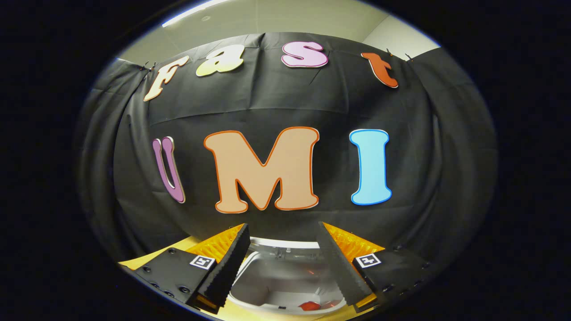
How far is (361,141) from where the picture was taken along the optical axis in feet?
1.407

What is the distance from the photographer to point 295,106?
1.322ft

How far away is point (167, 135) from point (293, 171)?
51.1cm

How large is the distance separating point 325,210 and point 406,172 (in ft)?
1.162

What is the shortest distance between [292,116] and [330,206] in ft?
1.167

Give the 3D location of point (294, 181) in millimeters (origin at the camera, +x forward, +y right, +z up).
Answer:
(431, 29, -57)

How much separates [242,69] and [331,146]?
45.4cm

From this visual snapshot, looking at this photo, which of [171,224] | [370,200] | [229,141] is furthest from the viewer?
[171,224]

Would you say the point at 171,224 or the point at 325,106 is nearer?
the point at 325,106

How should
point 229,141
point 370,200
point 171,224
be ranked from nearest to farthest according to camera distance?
point 229,141, point 370,200, point 171,224

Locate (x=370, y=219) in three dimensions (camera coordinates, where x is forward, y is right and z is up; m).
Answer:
(0.422, 0.311, -0.225)

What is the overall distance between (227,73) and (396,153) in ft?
2.346

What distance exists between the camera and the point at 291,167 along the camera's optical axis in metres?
0.418

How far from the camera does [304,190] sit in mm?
442

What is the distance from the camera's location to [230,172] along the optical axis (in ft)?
1.343

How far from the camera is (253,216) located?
45.9cm

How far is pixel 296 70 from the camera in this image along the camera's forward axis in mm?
404

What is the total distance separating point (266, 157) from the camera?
409 millimetres

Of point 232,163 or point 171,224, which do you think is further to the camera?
point 171,224

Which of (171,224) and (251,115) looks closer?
(251,115)

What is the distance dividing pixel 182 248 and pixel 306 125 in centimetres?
92.7

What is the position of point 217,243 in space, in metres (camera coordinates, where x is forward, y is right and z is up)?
(0.093, -0.057, -0.074)

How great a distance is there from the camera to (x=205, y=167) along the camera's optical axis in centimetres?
42.1
